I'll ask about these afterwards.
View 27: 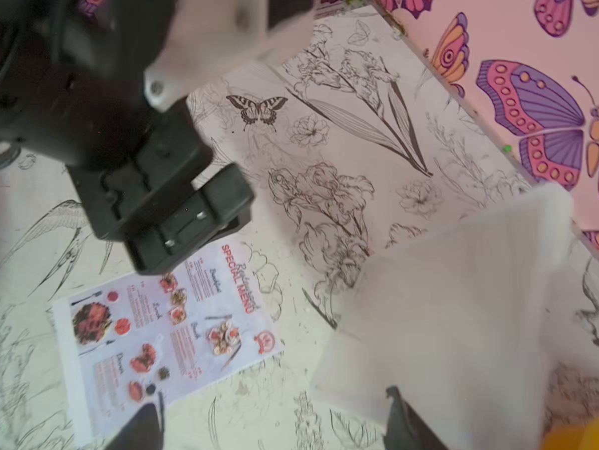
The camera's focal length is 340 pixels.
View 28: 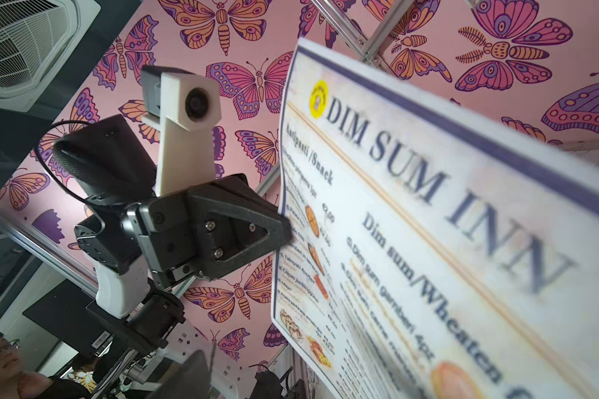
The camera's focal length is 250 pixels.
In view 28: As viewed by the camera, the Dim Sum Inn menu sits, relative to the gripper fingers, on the right.
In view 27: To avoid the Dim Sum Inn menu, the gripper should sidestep right.
